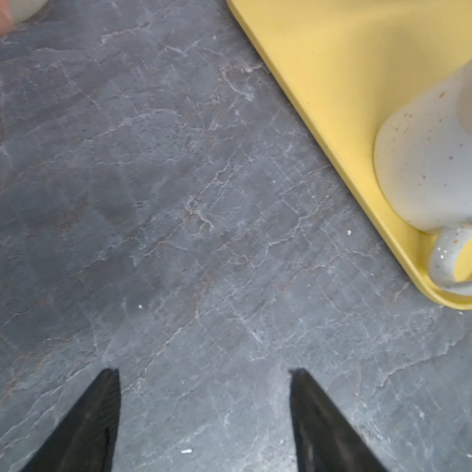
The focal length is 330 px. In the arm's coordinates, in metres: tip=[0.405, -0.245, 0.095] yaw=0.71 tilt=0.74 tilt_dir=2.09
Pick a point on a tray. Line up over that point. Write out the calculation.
Tray: pixel (323, 27)
Spot straight below the gripper: (174, 341)
Gap right in the image: about 0.105 m
Gap up in the image: about 0.199 m
Image right, in the arm's axes = (cos(yaw), sin(yaw)) = (cos(0.71), sin(0.71)) = (0.758, 0.652)
Image up, in the arm's axes = (-sin(yaw), cos(yaw)) = (-0.652, 0.758)
Move = gap right * image right + gap up * image up = 0.105 * (0.758, 0.652) + 0.199 * (-0.652, 0.758) = (-0.050, 0.219) m
New position = tip + move = (0.405, -0.245) + (-0.050, 0.219) = (0.355, -0.026) m
Distance to move = sqrt((-0.050)^2 + 0.219^2) = 0.225 m
Lined up before the move (within 0.02 m)? 0.225 >= 0.02, so no
